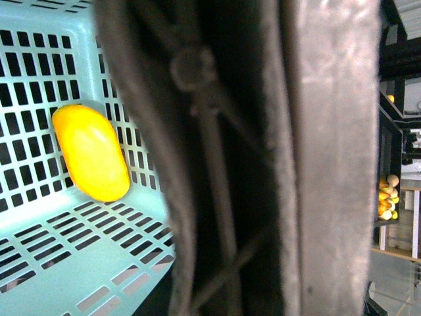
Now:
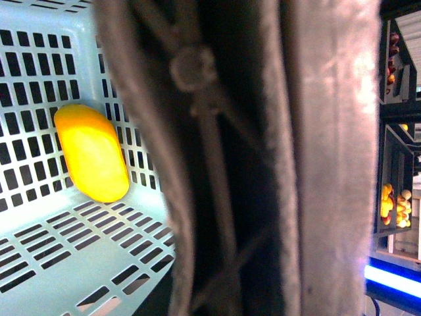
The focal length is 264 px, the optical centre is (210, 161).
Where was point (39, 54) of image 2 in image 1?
[39, 55]
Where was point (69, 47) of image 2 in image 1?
[69, 47]
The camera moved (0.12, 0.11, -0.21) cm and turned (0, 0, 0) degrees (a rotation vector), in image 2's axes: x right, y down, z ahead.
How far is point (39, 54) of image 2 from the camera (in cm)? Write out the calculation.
Same point in image 1: (39, 55)
Lens distortion: small
Corrected for the turn = (39, 55) rotated by (0, 0, 0) degrees = (39, 55)
Parallax in y = 55 − 54 = 1 px, too small to triangulate
Depth ≈ 25.4 cm
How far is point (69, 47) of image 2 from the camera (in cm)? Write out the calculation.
Same point in image 1: (69, 47)
Lens distortion: small
Corrected for the turn = (69, 47) rotated by (0, 0, 0) degrees = (69, 47)
Parallax in x = 69 − 69 = 0 px, too small to triangulate
Depth ≈ 27.4 cm
